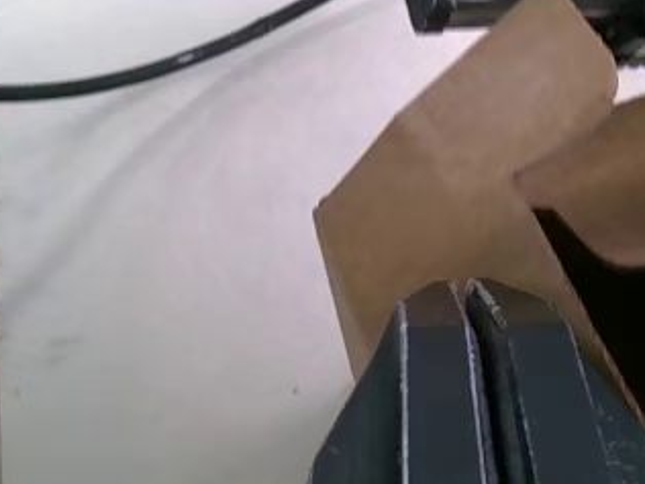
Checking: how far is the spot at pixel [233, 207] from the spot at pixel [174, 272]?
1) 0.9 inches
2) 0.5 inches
1
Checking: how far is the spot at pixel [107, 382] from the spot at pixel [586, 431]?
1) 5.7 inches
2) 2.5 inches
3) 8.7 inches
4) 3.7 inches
1
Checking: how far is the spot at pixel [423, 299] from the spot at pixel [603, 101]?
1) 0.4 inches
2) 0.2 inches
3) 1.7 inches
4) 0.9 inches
3
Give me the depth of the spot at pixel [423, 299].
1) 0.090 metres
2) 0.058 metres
1
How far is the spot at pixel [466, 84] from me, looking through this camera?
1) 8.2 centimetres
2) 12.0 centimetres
2
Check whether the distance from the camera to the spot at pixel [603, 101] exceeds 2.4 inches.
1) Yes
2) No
1
